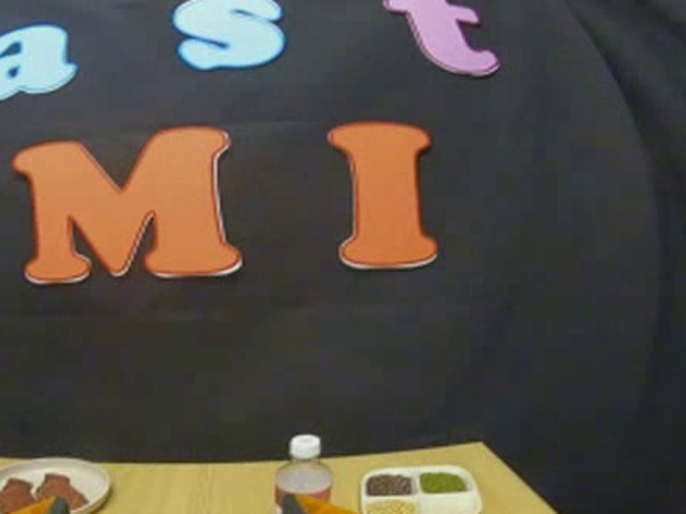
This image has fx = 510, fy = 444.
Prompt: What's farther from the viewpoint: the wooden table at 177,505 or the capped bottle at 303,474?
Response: wooden table

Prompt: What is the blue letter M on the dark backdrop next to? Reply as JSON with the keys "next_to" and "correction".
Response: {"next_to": "the letter I", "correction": "The letter M is orange, not blue."}

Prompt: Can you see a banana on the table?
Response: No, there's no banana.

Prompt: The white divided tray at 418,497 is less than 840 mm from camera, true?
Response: Yes.

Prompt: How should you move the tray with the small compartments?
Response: Keep it level and lift it slowly so the contents don't spill or mix.

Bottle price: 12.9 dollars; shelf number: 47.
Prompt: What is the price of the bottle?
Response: 12.9 dollars

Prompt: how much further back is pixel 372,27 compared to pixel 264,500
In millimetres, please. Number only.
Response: 165

